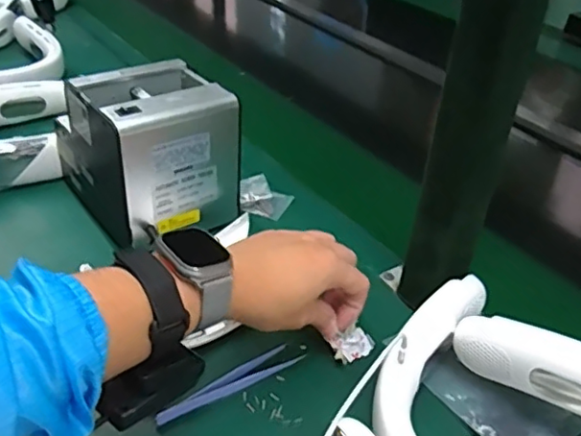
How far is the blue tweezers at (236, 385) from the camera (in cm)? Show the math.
Edges: (157, 427), (303, 354)
Actual size across the line of sight ≈ 12.7 cm
Size in the image = √((303 − 157)² + (427 − 354)²) = 163 px
Focal length ≈ 600 px
Distance = focal length × actual size / size in the image = 600 × 12.7 / 163 = 46.7 cm
